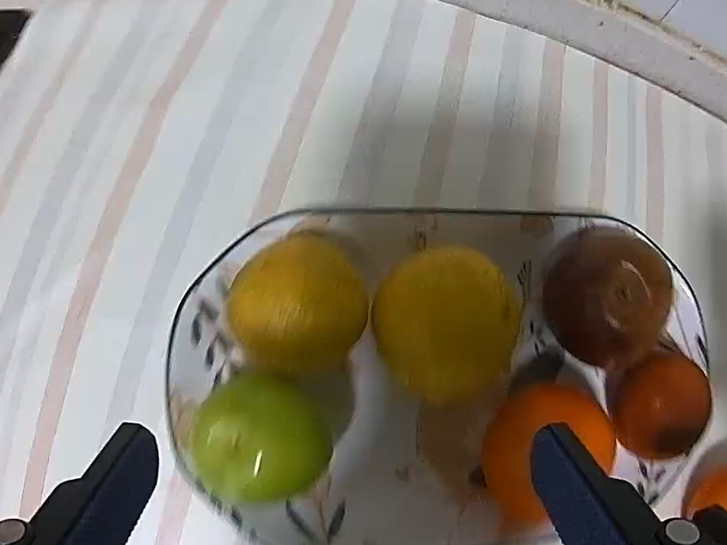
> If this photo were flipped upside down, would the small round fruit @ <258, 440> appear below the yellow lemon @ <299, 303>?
no
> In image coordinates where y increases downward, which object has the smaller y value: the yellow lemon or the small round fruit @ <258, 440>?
the yellow lemon
